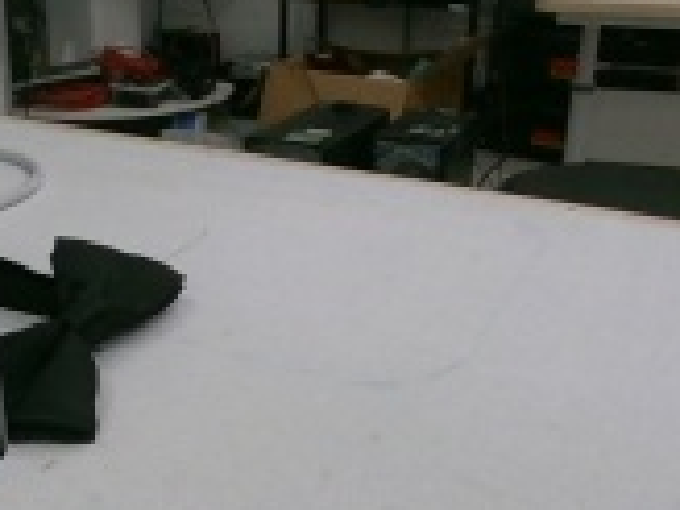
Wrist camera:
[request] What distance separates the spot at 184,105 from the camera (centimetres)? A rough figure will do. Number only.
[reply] 299
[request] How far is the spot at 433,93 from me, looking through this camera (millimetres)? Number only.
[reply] 2723
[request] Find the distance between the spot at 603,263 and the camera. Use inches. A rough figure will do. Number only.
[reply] 15
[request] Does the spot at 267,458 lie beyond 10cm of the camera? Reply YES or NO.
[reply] YES
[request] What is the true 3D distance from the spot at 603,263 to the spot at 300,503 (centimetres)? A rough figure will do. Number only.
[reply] 20
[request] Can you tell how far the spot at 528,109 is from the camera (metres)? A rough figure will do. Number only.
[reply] 2.82
